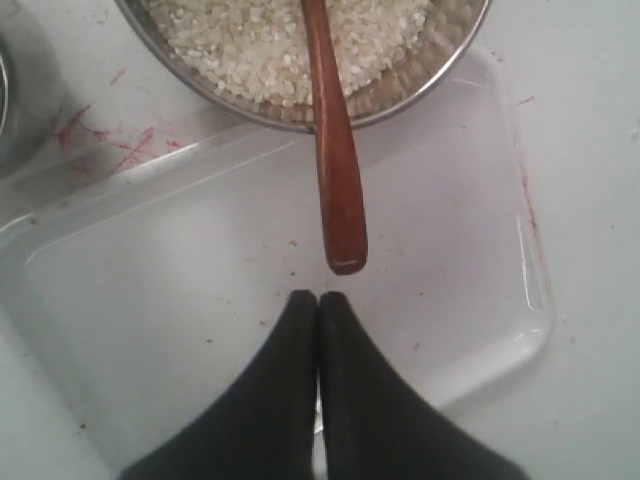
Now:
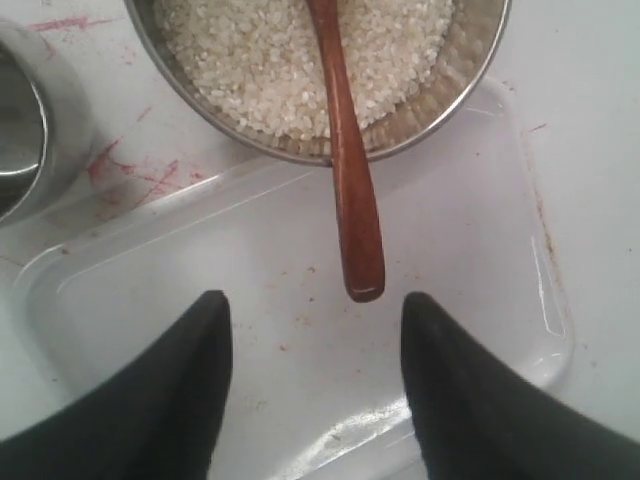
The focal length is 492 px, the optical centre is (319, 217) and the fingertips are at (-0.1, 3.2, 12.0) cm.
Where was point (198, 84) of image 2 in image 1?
[173, 44]
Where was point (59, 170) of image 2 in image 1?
[23, 133]
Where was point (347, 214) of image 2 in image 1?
[330, 184]
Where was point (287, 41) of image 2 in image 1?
[268, 1]
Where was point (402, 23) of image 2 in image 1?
out of view
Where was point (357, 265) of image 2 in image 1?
[338, 237]
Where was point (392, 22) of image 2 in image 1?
out of view
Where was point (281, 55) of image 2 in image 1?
[262, 15]
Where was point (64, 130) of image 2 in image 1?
[28, 90]
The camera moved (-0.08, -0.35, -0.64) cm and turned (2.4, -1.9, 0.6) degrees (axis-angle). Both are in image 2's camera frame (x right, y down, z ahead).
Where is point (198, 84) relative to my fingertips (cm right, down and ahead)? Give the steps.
Same point in image 1: (173, 44)
Lens distortion: small
Without the rotation = (173, 44) rotated by (-2.4, 1.9, -0.6) degrees = (191, 70)
Shift in y = 70 - 84 = -14 px
Pixels from centre = 70 - 217 = -147 px
Depth = (focal length * move down - pixels from centre * move ahead) / shift = (492 * (-0.35) - (-147) * (-0.64)) / (-14) = (-172.2 - 94.08) / (-14) = -266.28 / (-14) = 19.0 cm
Right of the camera = (x - centre x) * depth / focal length = (198 - 319) * 19.0 / 492 = -4.7 cm
Down from the camera = (y - centre y) * depth / focal length = (84 - 217) * 19.0 / 492 = -5.1 cm
Offset = (right, down, depth) - fingertips = (-4.7, -5.1, 19.0) - (-0.1, 3.2, 12.0) = (-4.6, -8.3, 7.0) cm
Would closing now pinch that exact spot? no
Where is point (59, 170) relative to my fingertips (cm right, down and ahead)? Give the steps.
Same point in image 1: (23, 133)
Lens distortion: small
Without the rotation = (23, 133) rotated by (-2.4, 1.9, -0.6) degrees = (46, 158)
Shift in x = 46 - 59 = -13 px
Pixels from centre = 46 - 319 = -273 px
Depth = (focal length * move right - pixels from centre * move ahead) / shift = (492 * (-0.08) - (-273) * (-0.64)) / (-13) = (-39.36 - 174.72) / (-13) = -214.08 / (-13) = 16.5 cm
Right of the camera = (x - centre x) * depth / focal length = (59 - 319) * 16.5 / 492 = -8.7 cm
Down from the camera = (y - centre y) * depth / focal length = (170 - 217) * 16.5 / 492 = -1.6 cm
Offset = (right, down, depth) - fingertips = (-8.7, -1.6, 16.5) - (-0.1, 3.2, 12.0) = (-8.6, -4.8, 4.5) cm
Would closing now pinch that exact spot? no
